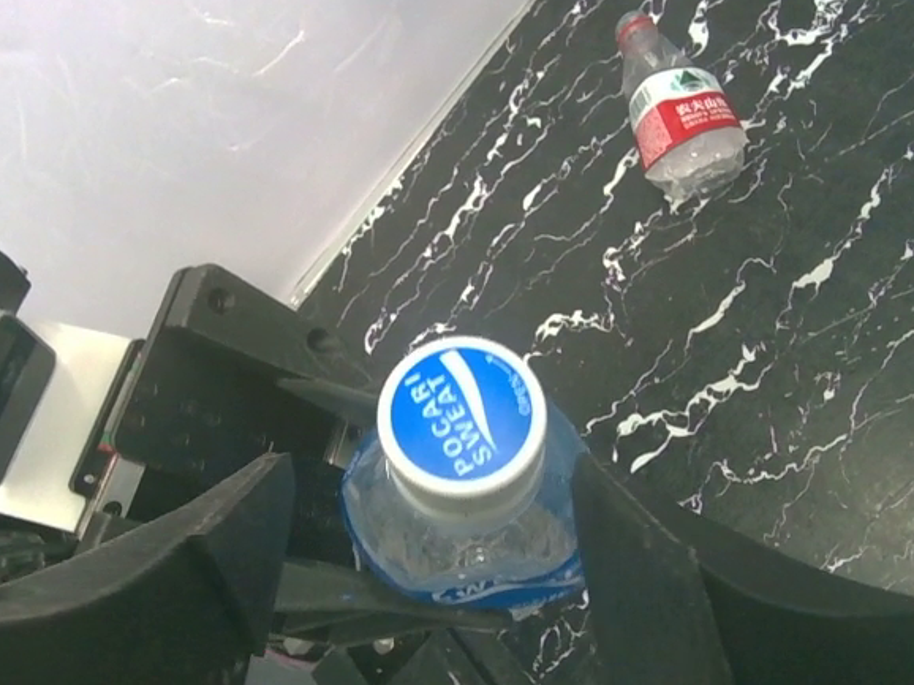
Moving straight along its axis, the tool tip reaches the level of the red-labelled bottle after 37.8 cm.
The gap from the gripper tips to the blue cap is around 3.5 cm.
With the gripper as reference, the red-labelled bottle sits to the right.
